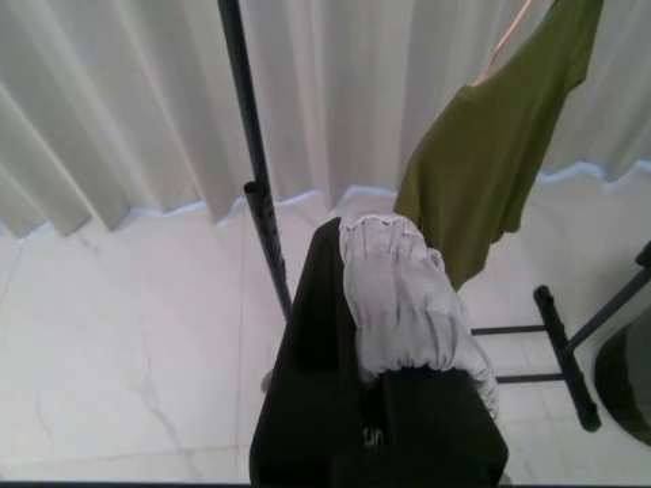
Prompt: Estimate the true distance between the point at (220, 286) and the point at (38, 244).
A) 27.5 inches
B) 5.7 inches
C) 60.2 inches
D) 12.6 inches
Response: A) 27.5 inches

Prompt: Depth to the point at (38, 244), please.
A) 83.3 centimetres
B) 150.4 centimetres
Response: B) 150.4 centimetres

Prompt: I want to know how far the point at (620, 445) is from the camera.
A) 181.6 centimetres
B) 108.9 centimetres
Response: B) 108.9 centimetres

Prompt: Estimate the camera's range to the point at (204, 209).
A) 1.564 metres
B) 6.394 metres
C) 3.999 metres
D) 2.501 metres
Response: A) 1.564 metres

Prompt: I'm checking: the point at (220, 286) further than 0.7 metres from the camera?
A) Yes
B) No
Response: A) Yes

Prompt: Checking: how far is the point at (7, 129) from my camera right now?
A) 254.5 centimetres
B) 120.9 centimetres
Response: B) 120.9 centimetres

